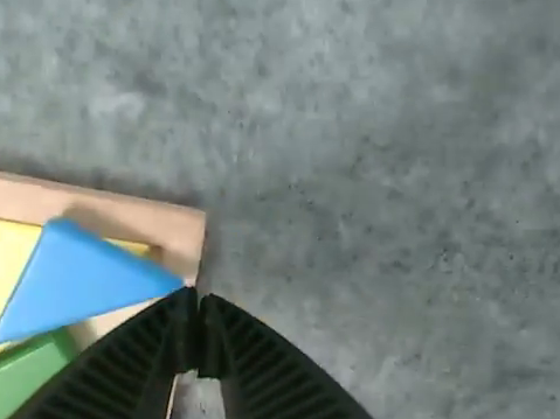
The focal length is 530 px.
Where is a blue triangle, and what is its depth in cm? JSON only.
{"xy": [77, 281], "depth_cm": 12.7}
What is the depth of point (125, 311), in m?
0.136
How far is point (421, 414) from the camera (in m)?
0.155
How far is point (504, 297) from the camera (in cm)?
14.9
